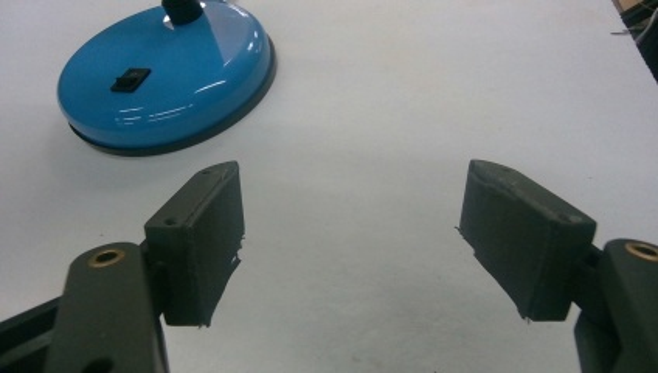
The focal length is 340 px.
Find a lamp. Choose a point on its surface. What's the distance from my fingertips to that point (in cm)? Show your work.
Where the fingertips would meet: at (355, 205), depth ≈ 11.2 cm
Lamp: at (166, 73), depth ≈ 20.1 cm
Ahead = object depth − fingertip depth = 20.1 − 11.2 = 8.9 cm
Right of the fingertips ≈ -10.5 cm
Down from the fingertips ≈ -7.4 cm
Total distance = √(ahead² + right² + down²) = √(8.9² + (-10.5)² + (-7.4)²) = 15.6 cm
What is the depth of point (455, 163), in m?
0.169
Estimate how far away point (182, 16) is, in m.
0.231
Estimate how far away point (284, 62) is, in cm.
23.7
